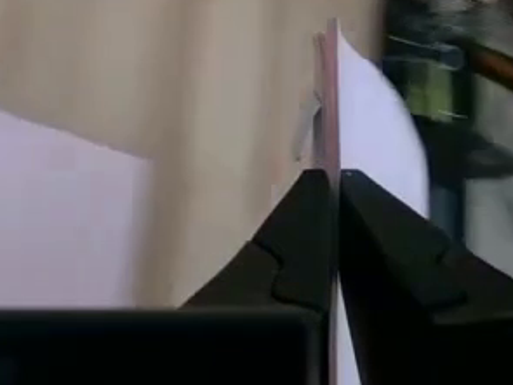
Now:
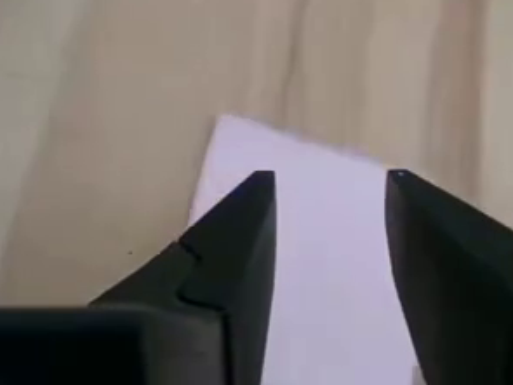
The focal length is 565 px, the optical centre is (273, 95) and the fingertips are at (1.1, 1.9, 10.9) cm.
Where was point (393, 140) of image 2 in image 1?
[106, 120]
